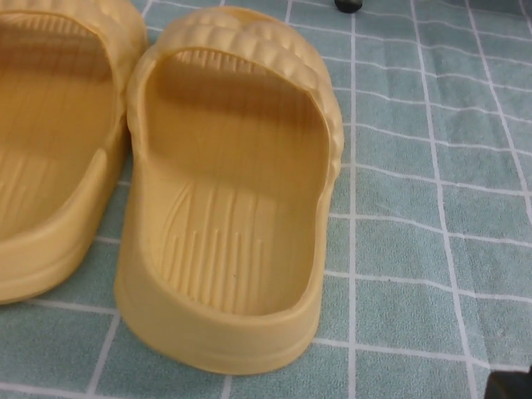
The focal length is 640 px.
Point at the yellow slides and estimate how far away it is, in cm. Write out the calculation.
Position in the image: (225, 199)
Edge pixels: (132, 184), (330, 199)
Span in pixels = sqrt((330 - 132)^2 + (199 - 184)^2) = 199 px
Physical span: about 8.6 cm
Distance = focal length * physical span / span in pixels = 640 * 8.6 / 199 = 27.7 cm
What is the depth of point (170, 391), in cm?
23.2
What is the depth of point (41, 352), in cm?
23.8
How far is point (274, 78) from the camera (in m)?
0.346
